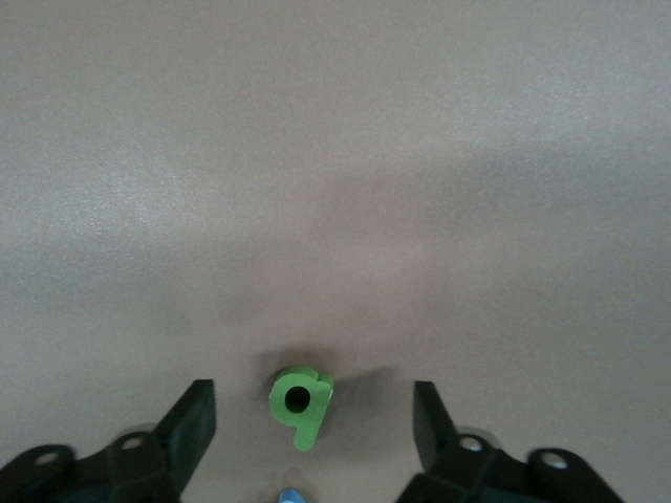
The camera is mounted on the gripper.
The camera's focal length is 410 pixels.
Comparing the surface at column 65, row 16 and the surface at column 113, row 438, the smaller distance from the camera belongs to the surface at column 65, row 16.
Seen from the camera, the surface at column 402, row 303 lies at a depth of 7 inches.
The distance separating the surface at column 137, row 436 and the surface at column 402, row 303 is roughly 4 inches.
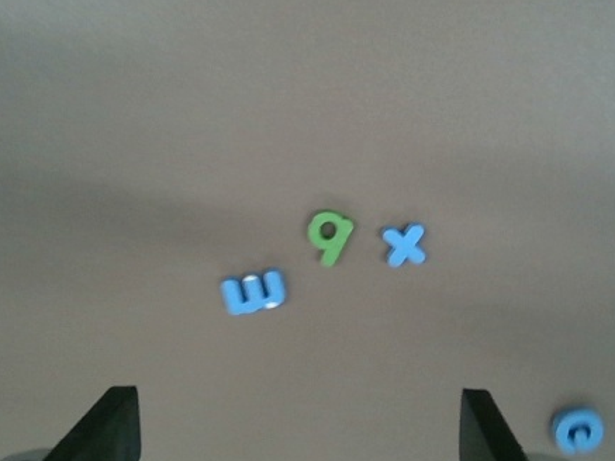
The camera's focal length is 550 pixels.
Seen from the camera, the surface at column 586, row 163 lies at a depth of 12 inches.
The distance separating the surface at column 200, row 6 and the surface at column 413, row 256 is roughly 7 inches.
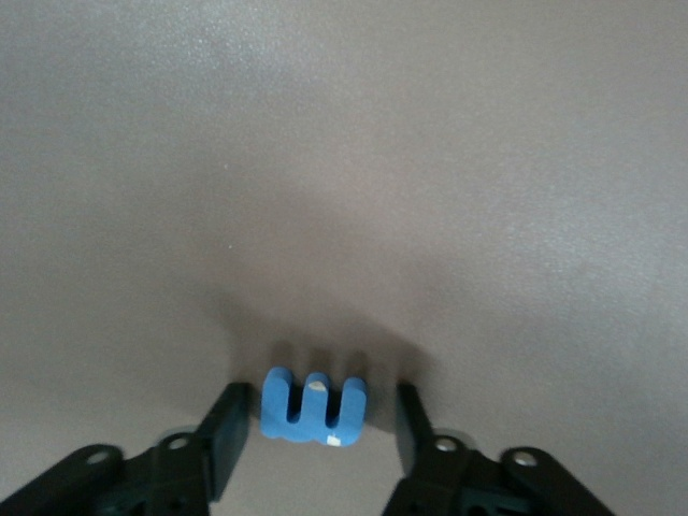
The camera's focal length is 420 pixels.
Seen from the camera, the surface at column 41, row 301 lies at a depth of 6 inches.
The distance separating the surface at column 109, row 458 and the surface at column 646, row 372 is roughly 7 inches.
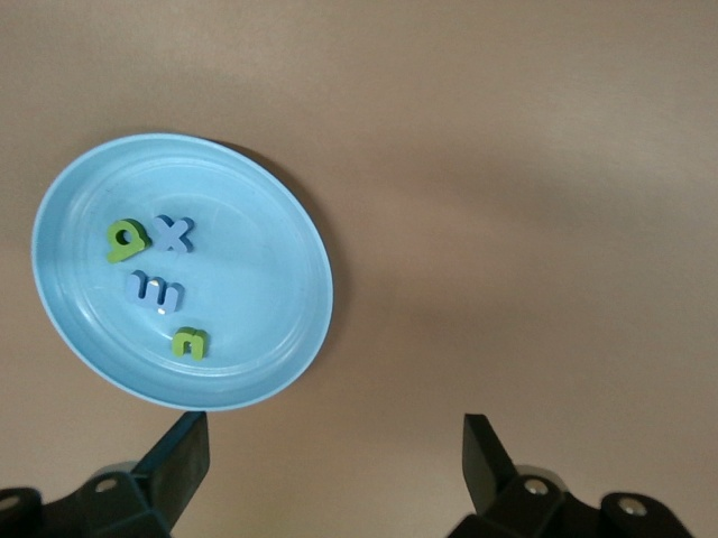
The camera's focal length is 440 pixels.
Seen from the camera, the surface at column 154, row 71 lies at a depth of 10 inches.
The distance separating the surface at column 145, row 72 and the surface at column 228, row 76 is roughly 2 inches.
